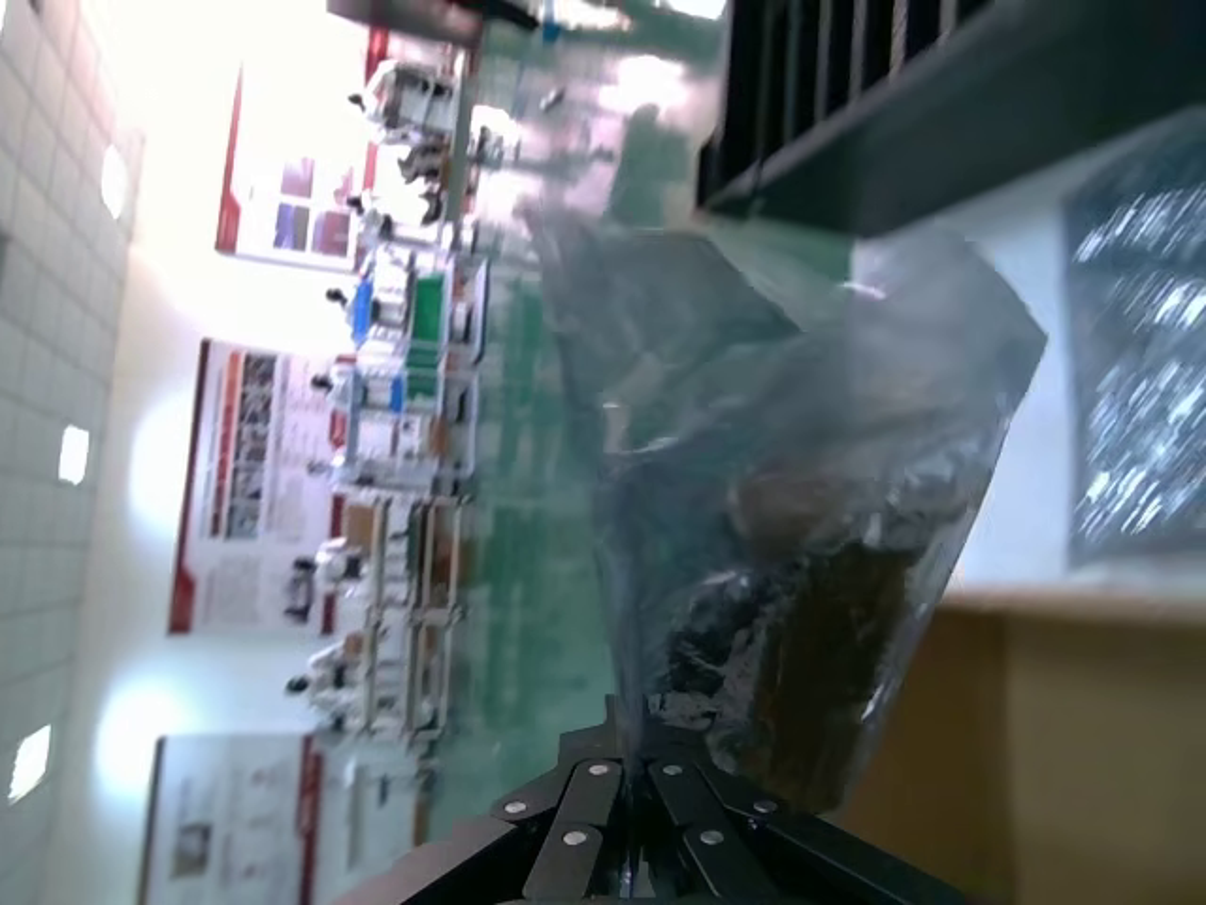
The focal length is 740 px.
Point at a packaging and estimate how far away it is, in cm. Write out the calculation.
Pixel: (1137, 221)
Edges: (1135, 149), (1135, 555)
Size in the image = 555 − 149 = 406 px
True size ≈ 22.5 cm
Depth = focal length × true size / size in the image = 740 × 22.5 / 406 = 41.0 cm
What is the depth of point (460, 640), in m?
5.999
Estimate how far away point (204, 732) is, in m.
6.118
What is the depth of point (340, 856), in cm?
628.7
